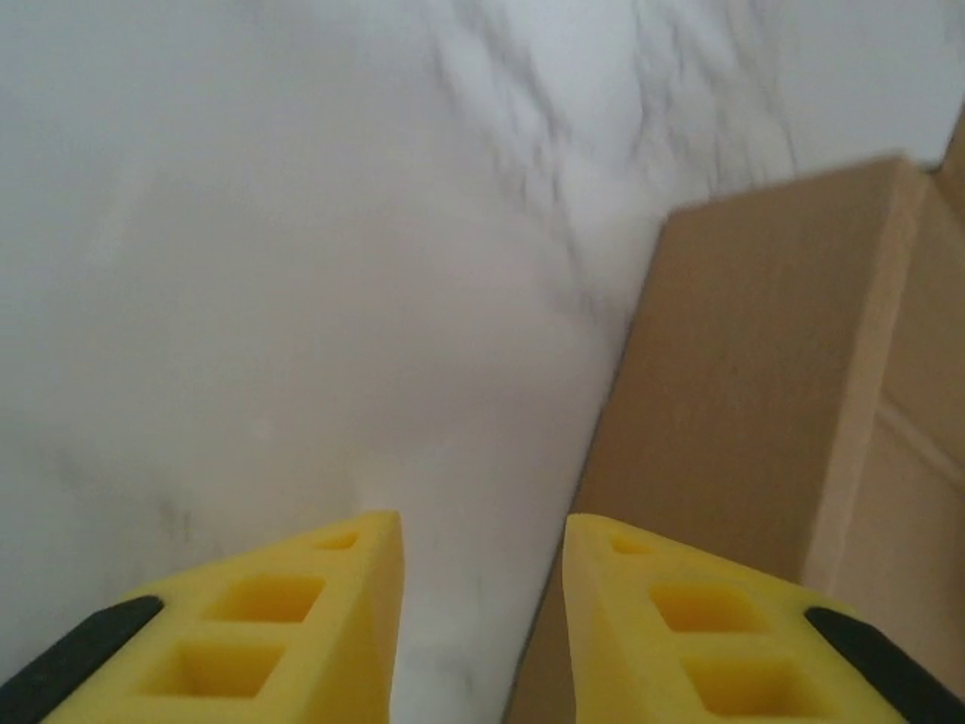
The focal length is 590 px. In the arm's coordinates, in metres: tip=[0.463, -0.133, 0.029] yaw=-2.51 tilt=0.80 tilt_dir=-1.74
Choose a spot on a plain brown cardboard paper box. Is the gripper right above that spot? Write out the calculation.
Plain brown cardboard paper box: at (781, 426)
Where the gripper would land: (435, 522)
Error right in the image ≈ 0.040 m
Error up in the image ≈ 0.019 m
Image right, in the arm's axes = (cos(yaw), sin(yaw)) = (cos(-2.51), sin(-2.51)) = (-0.807, -0.590)
Image up, in the arm's axes = (-sin(yaw), cos(yaw)) = (0.590, -0.807)
Move = error right × image right + error up × image up = 0.040 × (-0.807, -0.590) + 0.019 × (0.590, -0.807) = (-0.021, -0.039) m
New position = tip + move = (0.463, -0.133) + (-0.021, -0.039) = (0.442, -0.172) m
Distance to move = √((-0.021)² + (-0.039)²) = 0.044 m
Lined up (within 0.02 m)? 0.044 ≥ 0.02, so no
